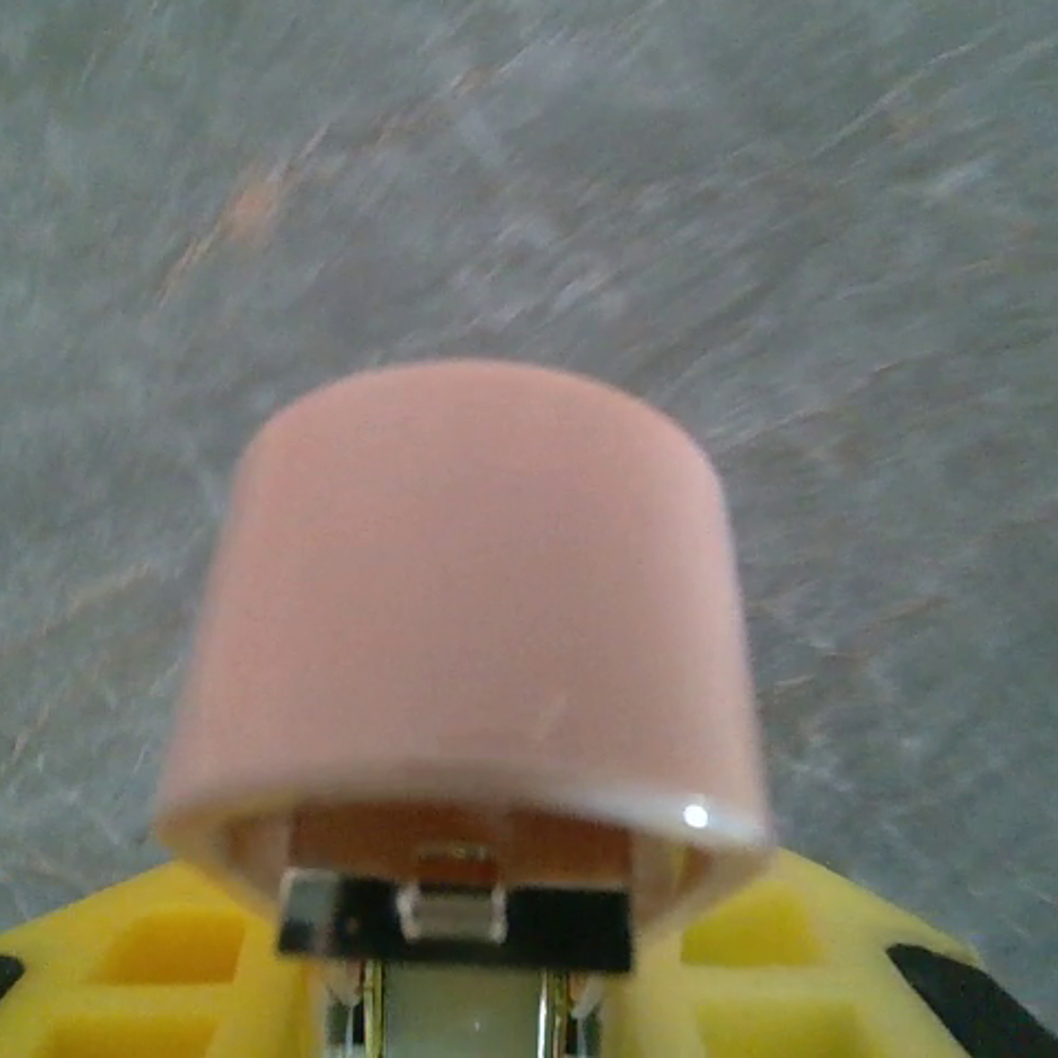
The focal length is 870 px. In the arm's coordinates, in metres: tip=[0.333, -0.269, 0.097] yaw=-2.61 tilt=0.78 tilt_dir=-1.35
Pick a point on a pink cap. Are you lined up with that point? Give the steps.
Pink cap: at (477, 616)
Going straight down, the gripper lands at: (358, 820)
Offset right in the image ≈ -0.012 m, ignoring height (the point only appears right of the landing spot because of the viewpoint)
Offset up in the image ≈ 0.017 m
Image right, in the arm's axes = (cos(yaw), sin(yaw)) = (cos(-2.61), sin(-2.61)) = (-0.862, -0.507)
Image up, in the arm's axes = (-sin(yaw), cos(yaw)) = (0.507, -0.862)
Move = offset right × image right + offset up × image up = -0.012 × (-0.862, -0.507) + 0.017 × (0.507, -0.862) = (0.019, -0.009) m
New position = tip + move = (0.333, -0.269) + (0.019, -0.009) = (0.352, -0.278) m
Distance to move = √(0.019² + (-0.009)²) = 0.021 m
Lined up (within 0.02 m)? 0.021 ≥ 0.02, so no
